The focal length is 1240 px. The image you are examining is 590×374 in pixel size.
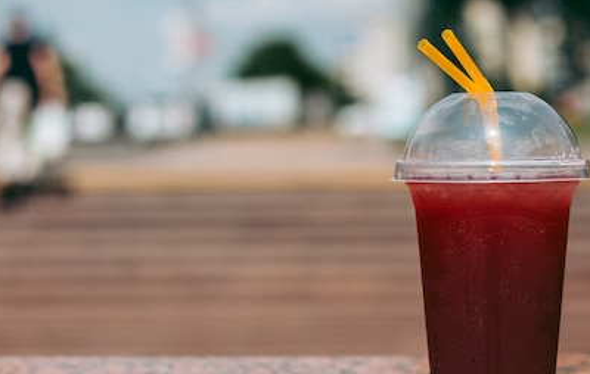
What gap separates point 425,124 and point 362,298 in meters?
6.20

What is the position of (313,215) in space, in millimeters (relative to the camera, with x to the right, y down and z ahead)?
(160, 249, 10733)

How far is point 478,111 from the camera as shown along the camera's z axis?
2919 mm

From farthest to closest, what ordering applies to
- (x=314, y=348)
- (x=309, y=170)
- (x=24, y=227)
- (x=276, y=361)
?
(x=309, y=170)
(x=24, y=227)
(x=314, y=348)
(x=276, y=361)

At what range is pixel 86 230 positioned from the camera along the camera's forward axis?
10.6 metres

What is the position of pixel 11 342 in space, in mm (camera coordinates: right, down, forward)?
(-1947, 1067, 8551)

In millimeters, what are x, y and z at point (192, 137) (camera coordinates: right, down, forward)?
(-3487, -1682, 42179)

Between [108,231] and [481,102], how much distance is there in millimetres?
7854

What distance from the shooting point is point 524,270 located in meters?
2.91

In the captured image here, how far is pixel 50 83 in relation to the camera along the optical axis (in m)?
12.5

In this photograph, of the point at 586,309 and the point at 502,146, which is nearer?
the point at 502,146

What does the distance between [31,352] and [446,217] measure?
19.8ft

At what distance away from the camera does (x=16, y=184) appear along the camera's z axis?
11.2 metres

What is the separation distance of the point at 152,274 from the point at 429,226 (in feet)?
22.3

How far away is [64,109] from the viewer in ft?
47.5

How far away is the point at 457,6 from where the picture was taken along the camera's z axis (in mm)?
37268

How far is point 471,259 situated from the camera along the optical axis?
2911 millimetres

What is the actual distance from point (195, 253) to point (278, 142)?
86.0 feet

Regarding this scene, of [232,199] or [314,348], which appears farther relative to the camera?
[232,199]

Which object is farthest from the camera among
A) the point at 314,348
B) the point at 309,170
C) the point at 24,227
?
the point at 309,170

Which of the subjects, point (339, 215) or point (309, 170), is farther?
point (309, 170)

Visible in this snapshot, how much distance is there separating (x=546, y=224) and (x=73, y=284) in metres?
6.99

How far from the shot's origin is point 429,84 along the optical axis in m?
28.6
